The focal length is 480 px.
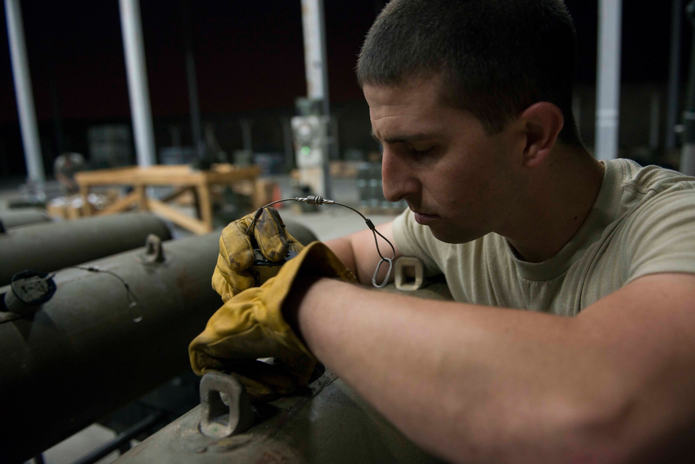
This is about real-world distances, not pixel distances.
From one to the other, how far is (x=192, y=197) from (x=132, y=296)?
573 centimetres

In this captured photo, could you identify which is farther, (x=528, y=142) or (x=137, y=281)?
(x=137, y=281)

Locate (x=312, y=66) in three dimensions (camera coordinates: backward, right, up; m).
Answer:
(-6.16, -0.45, 2.12)

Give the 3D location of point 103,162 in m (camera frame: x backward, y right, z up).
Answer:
(-6.95, -3.54, 1.00)

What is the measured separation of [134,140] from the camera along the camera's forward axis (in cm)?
1602

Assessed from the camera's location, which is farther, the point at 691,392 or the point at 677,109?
the point at 677,109

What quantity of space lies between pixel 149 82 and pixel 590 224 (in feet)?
44.9

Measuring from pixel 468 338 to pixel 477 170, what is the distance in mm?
354

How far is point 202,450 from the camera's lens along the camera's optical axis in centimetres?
75

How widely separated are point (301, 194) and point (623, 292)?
5.88 m

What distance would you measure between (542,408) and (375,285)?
64 centimetres

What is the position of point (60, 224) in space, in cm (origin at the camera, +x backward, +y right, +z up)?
(-270, -161, 4)

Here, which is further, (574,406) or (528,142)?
(528,142)

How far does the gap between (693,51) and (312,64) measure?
4298 millimetres

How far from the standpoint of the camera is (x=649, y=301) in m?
0.61

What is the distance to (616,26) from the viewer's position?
4523 millimetres

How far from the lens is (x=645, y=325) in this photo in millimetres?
576

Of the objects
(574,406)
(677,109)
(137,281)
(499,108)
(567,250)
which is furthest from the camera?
(677,109)

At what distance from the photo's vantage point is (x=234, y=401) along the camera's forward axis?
771 millimetres

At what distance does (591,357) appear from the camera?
1.82 feet

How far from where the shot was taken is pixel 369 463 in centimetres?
81

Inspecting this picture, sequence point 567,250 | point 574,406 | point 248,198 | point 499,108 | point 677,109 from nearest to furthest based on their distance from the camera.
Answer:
1. point 574,406
2. point 499,108
3. point 567,250
4. point 248,198
5. point 677,109

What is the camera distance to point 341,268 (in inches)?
32.8
